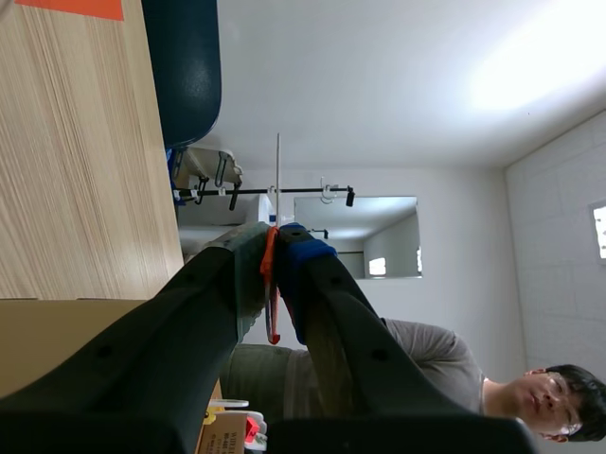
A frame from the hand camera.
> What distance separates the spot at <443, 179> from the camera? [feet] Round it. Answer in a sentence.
The camera is separated from the spot at <443, 179> by 9 ft.
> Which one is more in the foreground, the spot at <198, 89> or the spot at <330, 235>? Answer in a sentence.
Between the spot at <198, 89> and the spot at <330, 235>, the one closer to the camera is the spot at <198, 89>.
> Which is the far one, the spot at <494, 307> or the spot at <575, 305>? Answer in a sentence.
Looking at the spot at <494, 307> and the spot at <575, 305>, the one further back is the spot at <494, 307>.
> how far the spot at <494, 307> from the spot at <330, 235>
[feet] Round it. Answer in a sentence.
The vector from the spot at <494, 307> to the spot at <330, 235> has a length of 5 ft.
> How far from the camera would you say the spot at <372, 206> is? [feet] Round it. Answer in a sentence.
The distance between the lens and the spot at <372, 206> is 9 ft.
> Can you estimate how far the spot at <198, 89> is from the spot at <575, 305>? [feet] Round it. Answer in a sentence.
Measured in 3D, the distance from the spot at <575, 305> to the spot at <198, 89> is 8 ft.
